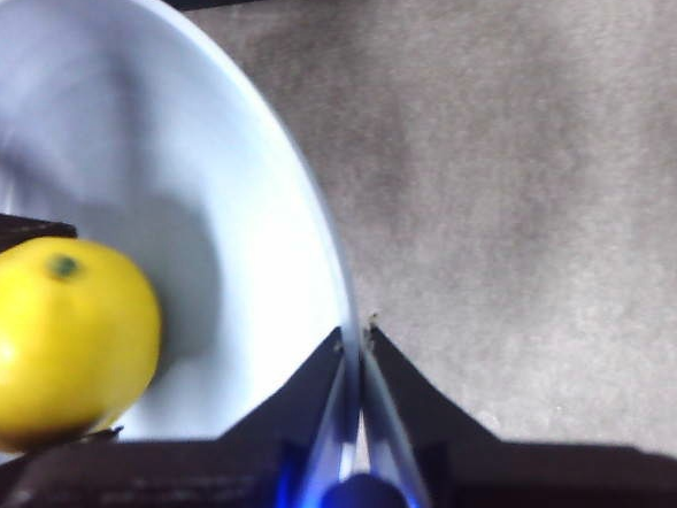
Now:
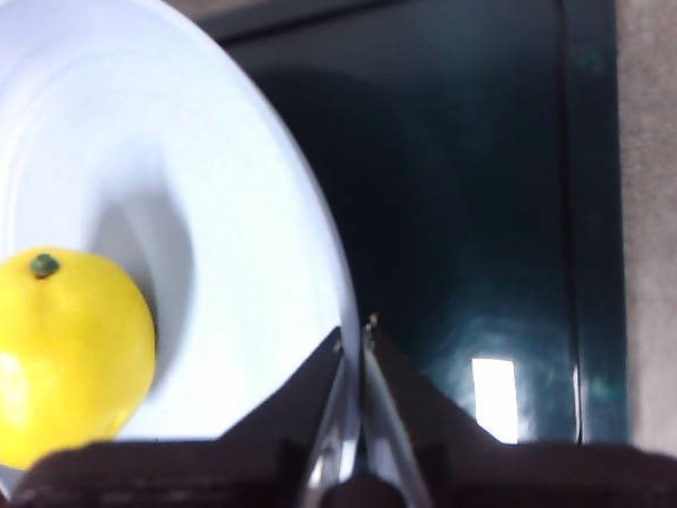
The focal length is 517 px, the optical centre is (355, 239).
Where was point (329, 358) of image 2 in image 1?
on the gripper
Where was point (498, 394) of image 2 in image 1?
out of view
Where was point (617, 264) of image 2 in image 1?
out of view
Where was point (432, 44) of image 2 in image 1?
out of view
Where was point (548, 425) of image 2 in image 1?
out of view
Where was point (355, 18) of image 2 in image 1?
out of view
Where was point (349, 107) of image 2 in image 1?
out of view
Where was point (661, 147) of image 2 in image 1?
out of view
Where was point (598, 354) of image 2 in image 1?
out of view
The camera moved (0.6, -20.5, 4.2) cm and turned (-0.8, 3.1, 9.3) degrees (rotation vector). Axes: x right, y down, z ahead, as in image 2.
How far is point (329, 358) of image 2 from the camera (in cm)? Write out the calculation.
Match in image 1: it moves with the camera, so can't triangulate
Estimated depth ≈ 10.9 cm
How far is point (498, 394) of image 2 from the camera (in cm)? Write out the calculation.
Match in image 1: out of view, so can't triangulate
Estimated depth ≈ 15.3 cm
